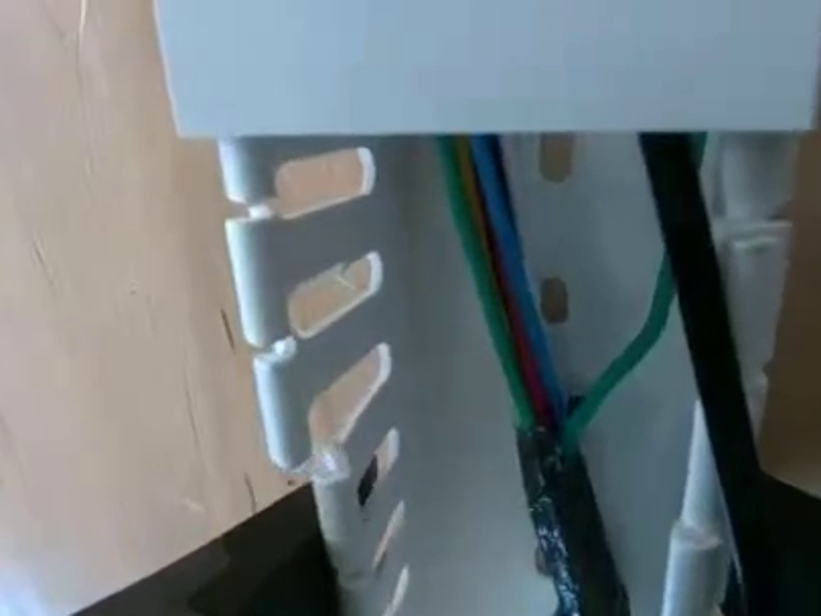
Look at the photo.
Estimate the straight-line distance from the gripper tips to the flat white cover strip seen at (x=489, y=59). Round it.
about 0.07 m
